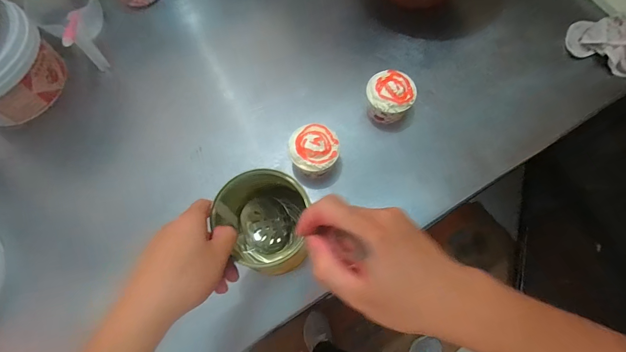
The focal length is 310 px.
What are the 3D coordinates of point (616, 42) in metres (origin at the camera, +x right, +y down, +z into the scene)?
(0.548, -0.241, 0.568)

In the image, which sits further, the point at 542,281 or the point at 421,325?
the point at 542,281

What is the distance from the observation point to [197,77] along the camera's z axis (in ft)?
2.281

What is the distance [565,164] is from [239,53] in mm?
961

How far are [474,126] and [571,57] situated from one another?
26.6 centimetres

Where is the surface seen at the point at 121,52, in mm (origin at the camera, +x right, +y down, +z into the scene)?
(-393, -255, 646)

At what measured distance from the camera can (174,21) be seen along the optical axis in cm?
66.4

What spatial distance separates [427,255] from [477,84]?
493mm

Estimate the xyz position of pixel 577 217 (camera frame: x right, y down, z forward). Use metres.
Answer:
(0.798, 0.126, 0.950)

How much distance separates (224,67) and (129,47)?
0.623 ft

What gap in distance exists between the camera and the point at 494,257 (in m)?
1.197

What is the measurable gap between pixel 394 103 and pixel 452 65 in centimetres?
18.3

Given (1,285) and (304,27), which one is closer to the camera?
(1,285)

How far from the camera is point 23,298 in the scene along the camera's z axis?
509 mm

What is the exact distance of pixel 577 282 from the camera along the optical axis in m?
1.028

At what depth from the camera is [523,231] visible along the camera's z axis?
115.3 centimetres

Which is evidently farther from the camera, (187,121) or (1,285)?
(187,121)

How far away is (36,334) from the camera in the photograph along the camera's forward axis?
1.666 ft

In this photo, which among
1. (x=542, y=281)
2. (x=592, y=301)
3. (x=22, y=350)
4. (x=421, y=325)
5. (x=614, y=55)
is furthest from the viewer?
(x=542, y=281)

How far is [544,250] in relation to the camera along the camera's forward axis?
1.097 meters

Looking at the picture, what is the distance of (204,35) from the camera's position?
0.678 metres

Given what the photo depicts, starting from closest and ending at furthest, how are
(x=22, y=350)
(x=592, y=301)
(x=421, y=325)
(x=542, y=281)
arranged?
(x=421, y=325) < (x=22, y=350) < (x=592, y=301) < (x=542, y=281)

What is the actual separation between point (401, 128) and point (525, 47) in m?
0.318
